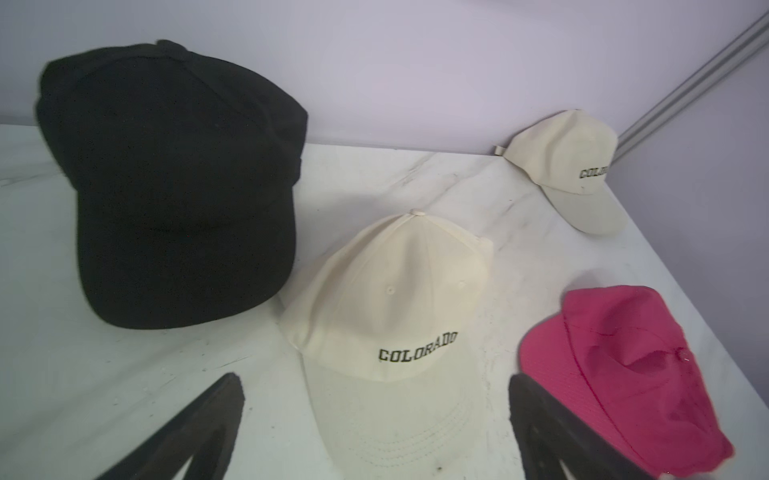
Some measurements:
Q1. Were the wrist camera rolled upside down about its lens axis, would the soft cream fabric baseball cap located at (380, 307) show up to the right or left of the black baseball cap located at (174, 135)?
A1. left

Q2. Which direction, left or right, in the image should the soft cream fabric baseball cap located at (380, 307) be carried to place it onto the black baseball cap located at (174, 135)?
A2. left

Q3. Working up from the photo's lower edge, would the black baseball cap located at (174, 135) be met sooner than the soft cream fabric baseball cap located at (380, 307)?
A3. no

